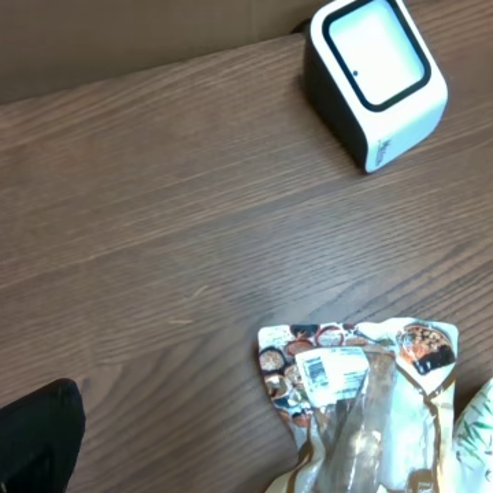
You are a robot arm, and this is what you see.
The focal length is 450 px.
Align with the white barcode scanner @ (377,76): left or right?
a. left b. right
b

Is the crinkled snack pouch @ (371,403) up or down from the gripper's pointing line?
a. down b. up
a

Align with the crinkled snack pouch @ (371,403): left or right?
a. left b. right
b

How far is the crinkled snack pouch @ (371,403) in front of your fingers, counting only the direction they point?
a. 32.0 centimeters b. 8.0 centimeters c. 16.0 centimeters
c

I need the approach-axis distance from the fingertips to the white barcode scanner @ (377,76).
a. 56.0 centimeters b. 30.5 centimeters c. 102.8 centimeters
b

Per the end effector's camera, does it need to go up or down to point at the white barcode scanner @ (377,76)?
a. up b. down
a

